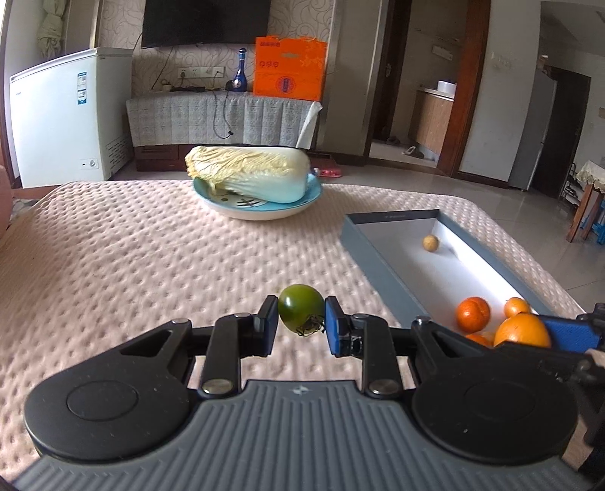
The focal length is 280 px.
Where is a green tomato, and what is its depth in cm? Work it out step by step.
Position in the image: (301, 312)
Edge pixels: (301, 284), (301, 336)
Size in the image = 336 - 284 = 52 px
Real size ≈ 2.8 cm
Distance = focal length * real size / size in the image = 280 * 2.8 / 52 = 15.1 cm
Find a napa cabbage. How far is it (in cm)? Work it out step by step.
Position in the image: (250, 174)
Edge pixels: (246, 196), (248, 146)
Size in the image = sqrt((248 - 246)^2 + (196 - 146)^2) = 50 px
Real size ≈ 7.6 cm
Distance = focal length * real size / size in the image = 280 * 7.6 / 50 = 42.6 cm
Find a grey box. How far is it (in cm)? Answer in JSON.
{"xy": [382, 261], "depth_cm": 27.9}
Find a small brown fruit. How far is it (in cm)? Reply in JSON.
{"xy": [430, 242], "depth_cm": 36.6}
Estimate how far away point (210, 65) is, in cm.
169.0
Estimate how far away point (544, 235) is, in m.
1.747
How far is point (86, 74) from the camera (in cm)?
103.4
